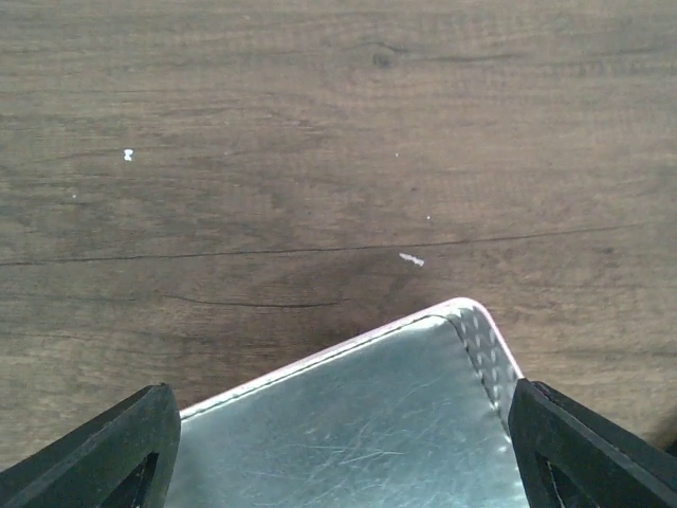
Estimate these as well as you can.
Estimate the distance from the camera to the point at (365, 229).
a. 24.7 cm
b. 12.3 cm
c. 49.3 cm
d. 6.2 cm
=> a. 24.7 cm
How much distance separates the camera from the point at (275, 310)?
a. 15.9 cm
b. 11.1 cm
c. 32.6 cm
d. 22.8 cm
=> d. 22.8 cm
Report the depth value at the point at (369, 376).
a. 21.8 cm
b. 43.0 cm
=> a. 21.8 cm
